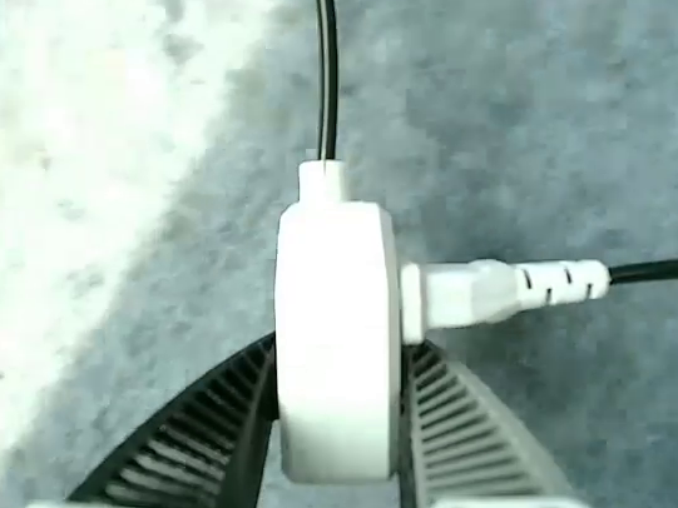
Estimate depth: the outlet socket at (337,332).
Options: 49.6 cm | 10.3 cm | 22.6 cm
10.3 cm
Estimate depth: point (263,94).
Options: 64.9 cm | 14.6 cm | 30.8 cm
14.6 cm
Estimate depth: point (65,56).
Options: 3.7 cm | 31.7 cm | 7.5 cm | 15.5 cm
15.5 cm
